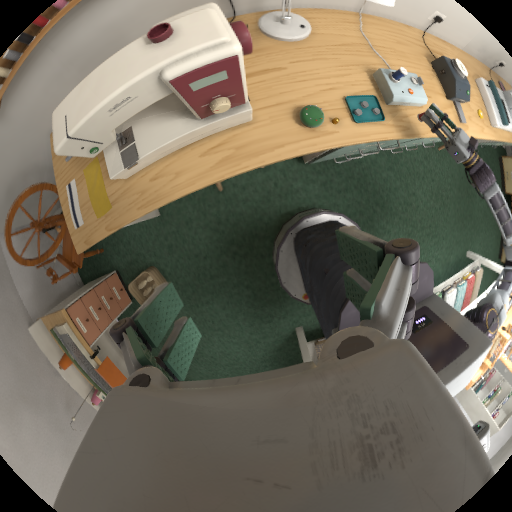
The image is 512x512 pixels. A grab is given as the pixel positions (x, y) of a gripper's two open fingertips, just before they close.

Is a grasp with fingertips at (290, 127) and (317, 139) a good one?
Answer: No

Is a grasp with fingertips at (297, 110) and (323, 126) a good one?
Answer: Yes

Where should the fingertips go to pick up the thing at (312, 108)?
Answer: [[297, 108], [324, 127]]

